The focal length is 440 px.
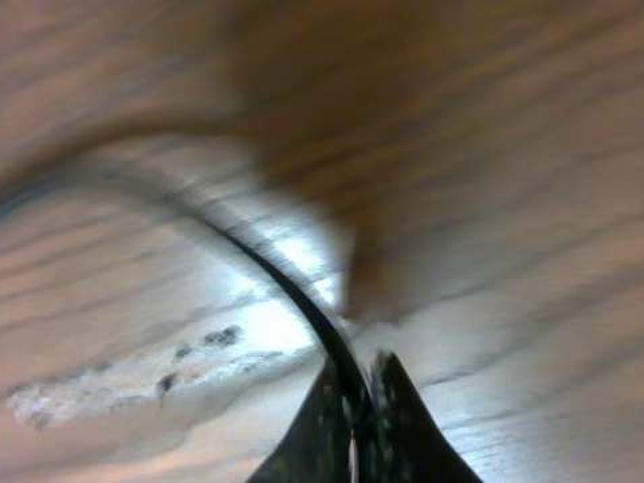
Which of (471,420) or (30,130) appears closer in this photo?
(30,130)

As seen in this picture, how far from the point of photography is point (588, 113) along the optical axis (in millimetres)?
79

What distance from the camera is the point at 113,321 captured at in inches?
4.36

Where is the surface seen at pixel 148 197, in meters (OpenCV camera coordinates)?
(-0.036, -0.009, 0.094)

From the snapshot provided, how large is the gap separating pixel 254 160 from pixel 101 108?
0.098 feet

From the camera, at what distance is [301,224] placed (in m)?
0.095

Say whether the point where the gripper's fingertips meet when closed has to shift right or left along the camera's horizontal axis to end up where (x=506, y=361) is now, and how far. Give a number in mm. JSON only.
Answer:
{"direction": "right", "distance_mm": 42}

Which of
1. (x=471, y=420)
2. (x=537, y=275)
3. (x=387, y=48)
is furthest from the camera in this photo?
(x=471, y=420)

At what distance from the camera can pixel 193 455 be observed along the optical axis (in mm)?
136

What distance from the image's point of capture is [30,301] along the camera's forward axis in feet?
0.359

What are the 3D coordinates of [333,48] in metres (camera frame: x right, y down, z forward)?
(0.002, -0.034, 0.077)

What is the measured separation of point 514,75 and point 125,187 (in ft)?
0.262

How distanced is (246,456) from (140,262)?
0.072 metres

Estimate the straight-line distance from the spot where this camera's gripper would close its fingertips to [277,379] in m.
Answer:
0.029

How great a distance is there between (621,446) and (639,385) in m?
0.026

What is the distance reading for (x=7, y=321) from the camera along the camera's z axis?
113 mm

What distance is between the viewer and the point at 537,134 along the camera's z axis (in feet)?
0.268

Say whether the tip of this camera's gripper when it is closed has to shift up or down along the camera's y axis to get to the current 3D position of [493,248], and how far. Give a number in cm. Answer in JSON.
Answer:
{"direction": "up", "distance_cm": 3.3}

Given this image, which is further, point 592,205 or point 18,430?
point 18,430

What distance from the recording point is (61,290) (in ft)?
0.352

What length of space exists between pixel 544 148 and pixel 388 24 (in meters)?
0.039

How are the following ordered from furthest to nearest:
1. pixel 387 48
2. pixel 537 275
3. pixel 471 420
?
pixel 471 420 > pixel 537 275 > pixel 387 48

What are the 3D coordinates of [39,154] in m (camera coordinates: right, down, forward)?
(-0.056, -0.017, 0.091)

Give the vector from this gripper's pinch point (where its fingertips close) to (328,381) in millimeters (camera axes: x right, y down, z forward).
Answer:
(-5, -9, -14)

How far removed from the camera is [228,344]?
0.112 m

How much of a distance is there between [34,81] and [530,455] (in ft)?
0.517
